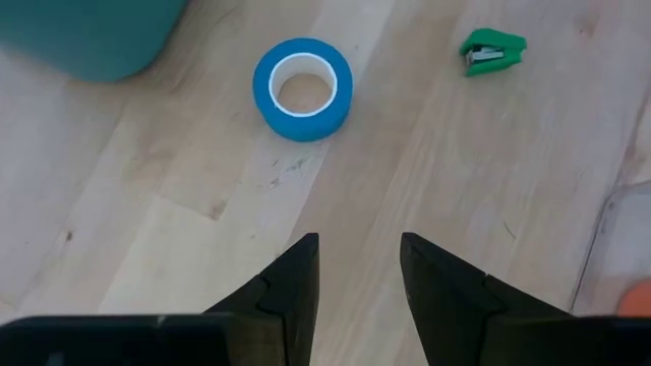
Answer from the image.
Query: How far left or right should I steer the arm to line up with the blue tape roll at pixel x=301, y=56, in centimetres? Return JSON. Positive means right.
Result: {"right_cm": -2.7}
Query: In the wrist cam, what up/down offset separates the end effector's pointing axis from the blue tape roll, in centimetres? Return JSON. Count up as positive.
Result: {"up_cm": 6.2}
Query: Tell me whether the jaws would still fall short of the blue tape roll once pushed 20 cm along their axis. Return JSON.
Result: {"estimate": false}
